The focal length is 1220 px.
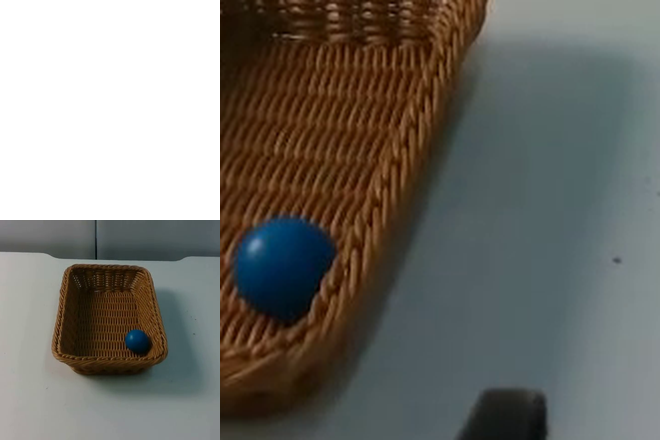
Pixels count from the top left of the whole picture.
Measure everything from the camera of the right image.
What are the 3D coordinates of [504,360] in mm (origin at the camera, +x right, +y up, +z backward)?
(26, -57, -499)

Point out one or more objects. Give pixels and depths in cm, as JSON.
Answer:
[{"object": "ball", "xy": [283, 265], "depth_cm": 51.3}]

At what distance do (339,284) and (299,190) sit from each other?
0.126m

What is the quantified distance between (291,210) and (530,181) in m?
0.111

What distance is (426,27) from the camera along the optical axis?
2.123ft

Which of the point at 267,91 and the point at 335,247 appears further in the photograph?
the point at 267,91

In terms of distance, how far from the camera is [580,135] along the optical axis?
1.971 feet

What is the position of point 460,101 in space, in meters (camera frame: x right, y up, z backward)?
(0.010, 0.061, -0.633)

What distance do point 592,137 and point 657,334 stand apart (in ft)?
0.440

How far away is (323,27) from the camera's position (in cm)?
67.0

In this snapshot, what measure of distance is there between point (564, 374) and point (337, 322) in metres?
0.093

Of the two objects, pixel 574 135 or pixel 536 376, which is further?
pixel 574 135

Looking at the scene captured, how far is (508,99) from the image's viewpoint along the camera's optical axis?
0.629 m

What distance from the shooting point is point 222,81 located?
66.5 centimetres

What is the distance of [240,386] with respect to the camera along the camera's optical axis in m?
0.467

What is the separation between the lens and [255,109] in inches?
25.40

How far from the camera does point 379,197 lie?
508mm
